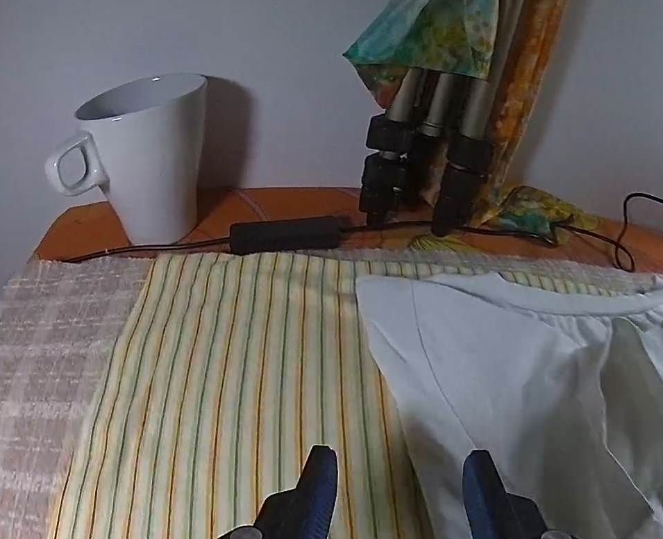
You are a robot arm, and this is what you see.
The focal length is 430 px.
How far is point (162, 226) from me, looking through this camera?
0.261 meters

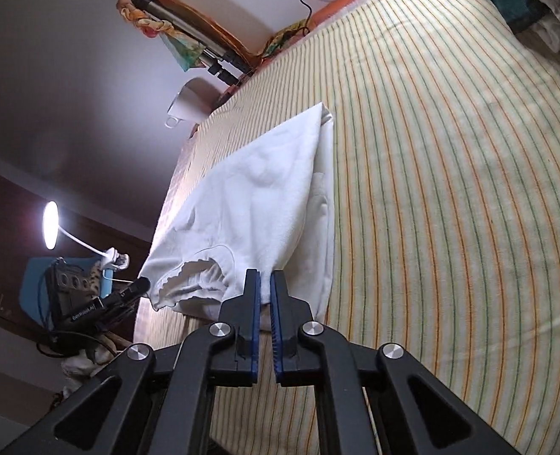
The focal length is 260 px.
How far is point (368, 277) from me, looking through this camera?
0.144 meters

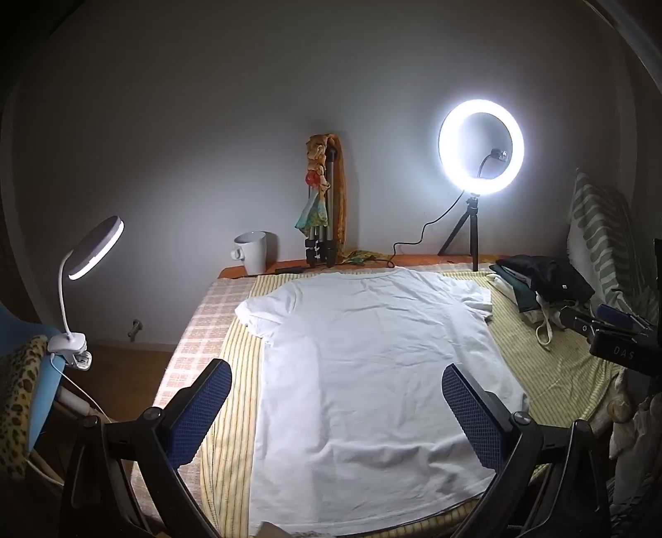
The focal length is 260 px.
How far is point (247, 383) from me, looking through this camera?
0.343 meters

